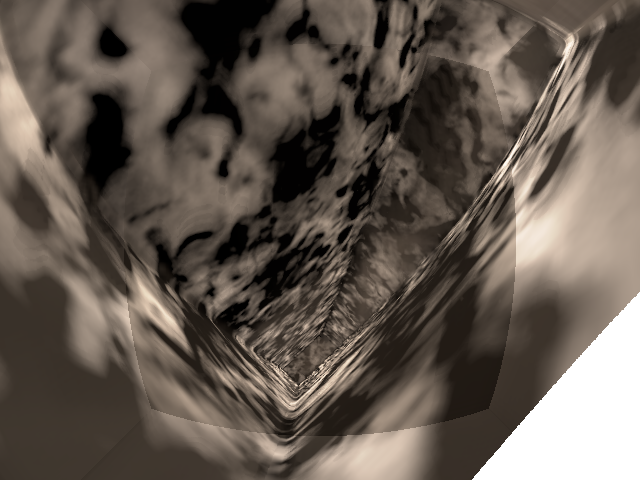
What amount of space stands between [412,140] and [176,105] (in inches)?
8.62

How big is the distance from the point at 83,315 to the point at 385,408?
0.051 meters

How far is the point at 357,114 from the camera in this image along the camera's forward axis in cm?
15.5

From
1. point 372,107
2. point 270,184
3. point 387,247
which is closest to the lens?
point 270,184

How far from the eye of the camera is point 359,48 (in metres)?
0.109

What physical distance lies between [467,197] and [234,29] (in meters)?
0.236

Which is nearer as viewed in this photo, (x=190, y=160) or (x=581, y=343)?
(x=581, y=343)

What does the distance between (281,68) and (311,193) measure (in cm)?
10.3

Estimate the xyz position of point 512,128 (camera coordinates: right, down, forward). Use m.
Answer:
(0.152, -0.088, 0.143)

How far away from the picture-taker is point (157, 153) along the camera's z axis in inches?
2.92

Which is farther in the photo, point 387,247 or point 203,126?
point 387,247

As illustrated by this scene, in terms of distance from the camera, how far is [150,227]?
9.2 cm

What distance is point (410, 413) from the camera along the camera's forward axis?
2.5 centimetres

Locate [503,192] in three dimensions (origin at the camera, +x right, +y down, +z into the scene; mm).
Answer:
(71, -18, 78)

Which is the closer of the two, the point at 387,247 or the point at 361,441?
the point at 361,441

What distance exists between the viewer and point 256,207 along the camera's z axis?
0.474 ft

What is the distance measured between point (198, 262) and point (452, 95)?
229 mm

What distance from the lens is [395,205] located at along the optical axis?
0.984 feet

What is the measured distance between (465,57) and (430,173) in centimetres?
12.4

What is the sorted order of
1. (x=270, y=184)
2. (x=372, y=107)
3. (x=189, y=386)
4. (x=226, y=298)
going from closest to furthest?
(x=189, y=386) → (x=270, y=184) → (x=372, y=107) → (x=226, y=298)

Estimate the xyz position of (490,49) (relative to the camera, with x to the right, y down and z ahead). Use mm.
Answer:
(126, -141, 115)

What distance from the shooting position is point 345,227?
0.988 feet

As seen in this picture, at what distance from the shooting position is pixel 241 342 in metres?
0.282
